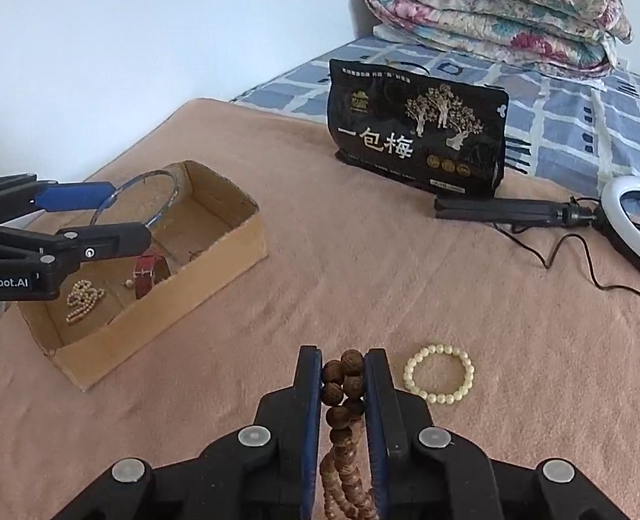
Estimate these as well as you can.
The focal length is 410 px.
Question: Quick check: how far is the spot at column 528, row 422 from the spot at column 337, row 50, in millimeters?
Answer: 1048 mm

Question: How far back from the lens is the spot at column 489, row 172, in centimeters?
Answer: 43.8 cm

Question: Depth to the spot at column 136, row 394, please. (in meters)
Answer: 0.332 m

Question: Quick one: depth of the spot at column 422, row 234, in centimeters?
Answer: 45.8 cm

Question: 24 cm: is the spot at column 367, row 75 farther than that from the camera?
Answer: yes

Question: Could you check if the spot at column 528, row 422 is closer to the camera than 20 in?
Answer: yes

